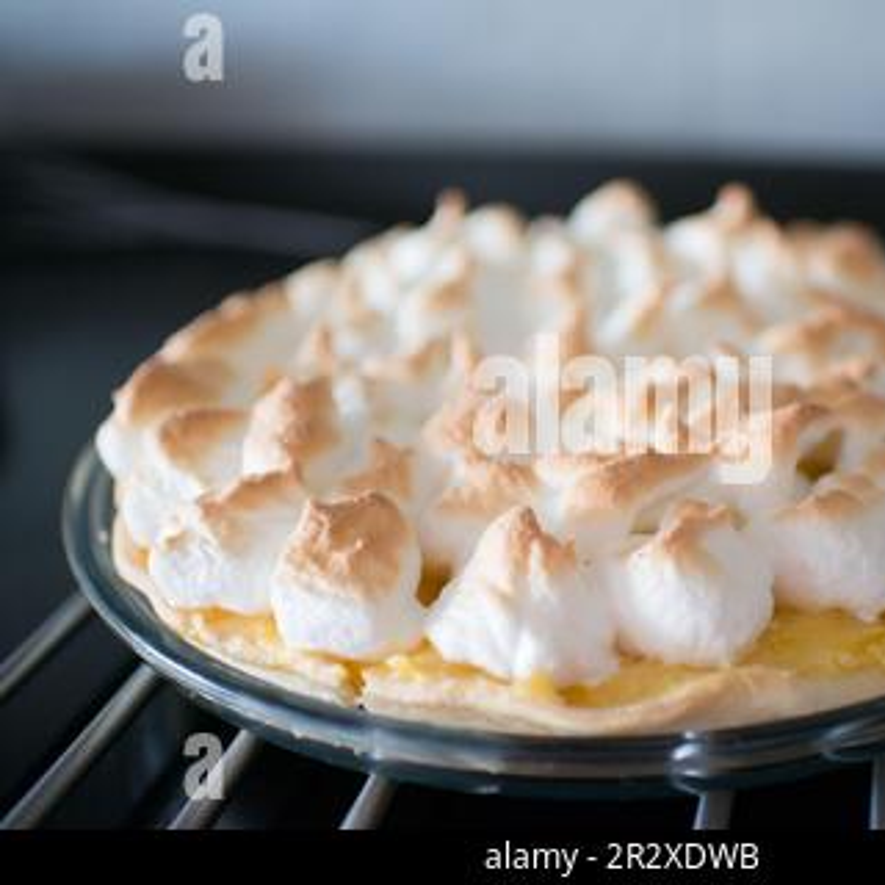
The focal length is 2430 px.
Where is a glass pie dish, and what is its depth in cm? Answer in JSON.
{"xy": [618, 753], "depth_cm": 56.7}
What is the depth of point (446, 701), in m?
0.58
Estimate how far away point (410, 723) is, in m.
0.57
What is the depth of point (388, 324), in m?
0.74
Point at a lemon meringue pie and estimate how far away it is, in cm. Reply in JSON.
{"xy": [620, 540], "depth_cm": 60.8}
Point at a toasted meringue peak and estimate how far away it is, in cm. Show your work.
Position in the image: (524, 609)
Opposite edges: (460, 573), (615, 665)
Size in pixels = sqrt((615 - 460)**2 + (665 - 573)**2) = 180 px
Actual size ~ 4.3 cm
Distance from the camera = focal length * actual size / size in pixels = 2430 * 4.3 / 180 = 58.0 cm
